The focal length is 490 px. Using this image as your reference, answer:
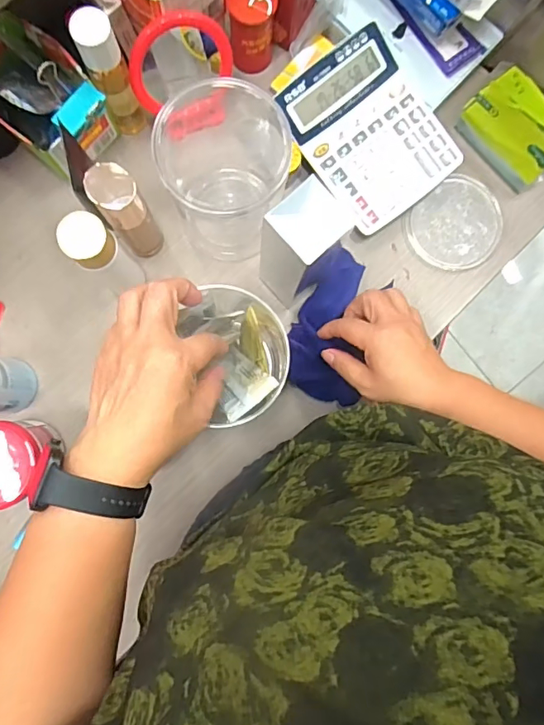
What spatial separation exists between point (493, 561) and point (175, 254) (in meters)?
0.442

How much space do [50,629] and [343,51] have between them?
1.873 feet

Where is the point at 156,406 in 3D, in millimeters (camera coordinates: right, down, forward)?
(-75, 29, 318)

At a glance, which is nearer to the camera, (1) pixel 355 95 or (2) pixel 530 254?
(1) pixel 355 95

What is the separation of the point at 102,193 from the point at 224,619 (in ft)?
1.080

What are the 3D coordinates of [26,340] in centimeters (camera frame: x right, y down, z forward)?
(-26.4, -2.3, 52.3)

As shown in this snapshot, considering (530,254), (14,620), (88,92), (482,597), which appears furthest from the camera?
(530,254)

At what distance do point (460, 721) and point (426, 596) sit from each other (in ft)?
0.135

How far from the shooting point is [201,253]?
1.776ft

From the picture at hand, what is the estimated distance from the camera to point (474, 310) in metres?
1.388

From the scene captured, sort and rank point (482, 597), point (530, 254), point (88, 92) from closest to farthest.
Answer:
point (482, 597) → point (88, 92) → point (530, 254)

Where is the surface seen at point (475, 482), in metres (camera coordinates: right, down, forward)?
(0.099, 0.058, 0.237)

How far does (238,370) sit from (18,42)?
0.400 metres

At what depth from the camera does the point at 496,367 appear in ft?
4.633

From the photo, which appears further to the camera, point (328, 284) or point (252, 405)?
point (328, 284)

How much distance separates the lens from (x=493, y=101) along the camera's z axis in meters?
0.510

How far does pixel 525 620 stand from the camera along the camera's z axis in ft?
0.579

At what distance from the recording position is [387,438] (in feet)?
1.258

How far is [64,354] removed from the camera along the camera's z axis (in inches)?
20.65

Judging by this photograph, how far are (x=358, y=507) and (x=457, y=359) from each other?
1264 millimetres

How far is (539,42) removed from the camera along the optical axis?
576 mm

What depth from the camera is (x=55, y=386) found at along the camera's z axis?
0.525 meters

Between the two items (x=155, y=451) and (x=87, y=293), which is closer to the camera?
(x=155, y=451)
